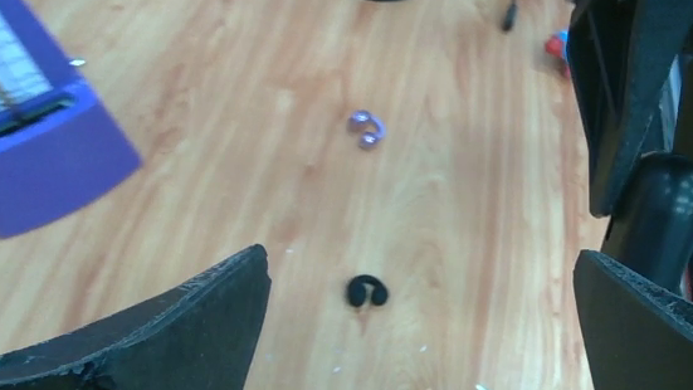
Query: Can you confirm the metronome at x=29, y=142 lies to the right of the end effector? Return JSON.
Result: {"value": false}
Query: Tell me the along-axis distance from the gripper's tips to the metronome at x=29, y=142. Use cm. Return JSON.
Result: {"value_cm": 12.4}
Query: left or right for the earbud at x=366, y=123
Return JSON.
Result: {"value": "left"}
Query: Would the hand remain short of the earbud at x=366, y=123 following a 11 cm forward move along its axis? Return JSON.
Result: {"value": true}
